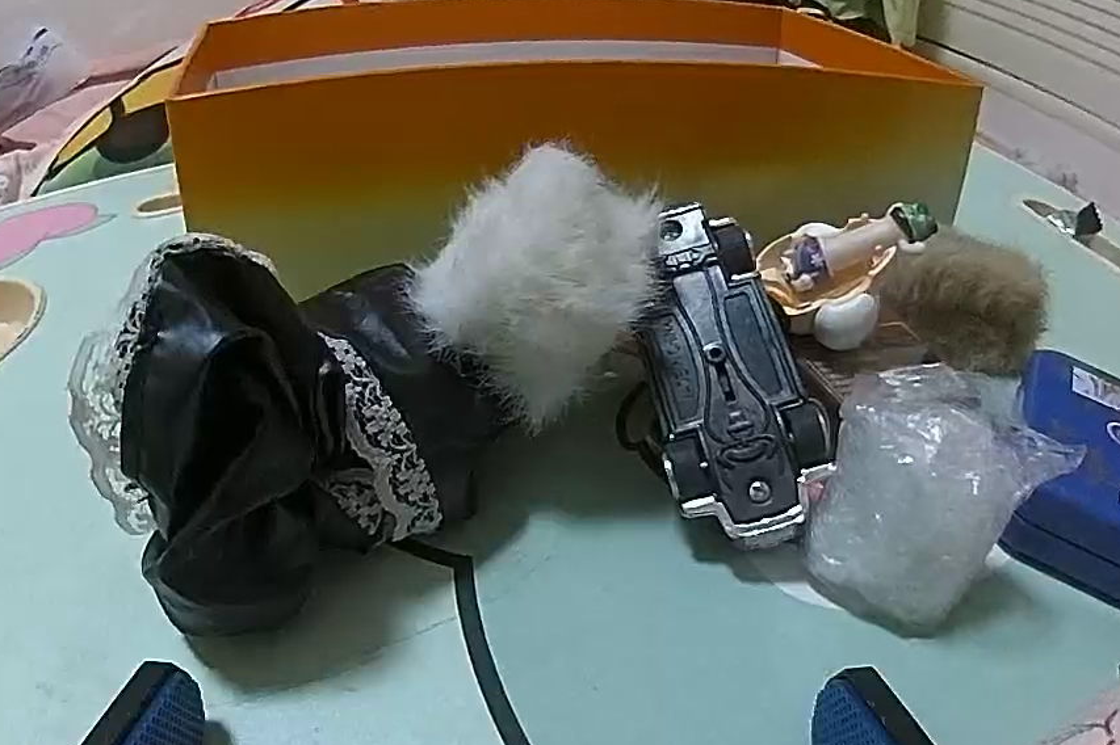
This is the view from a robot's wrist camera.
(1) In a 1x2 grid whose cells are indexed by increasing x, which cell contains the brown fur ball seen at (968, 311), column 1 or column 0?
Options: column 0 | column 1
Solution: column 1
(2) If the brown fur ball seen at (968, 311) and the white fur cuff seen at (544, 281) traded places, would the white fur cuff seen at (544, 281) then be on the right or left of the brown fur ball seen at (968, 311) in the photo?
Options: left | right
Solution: right
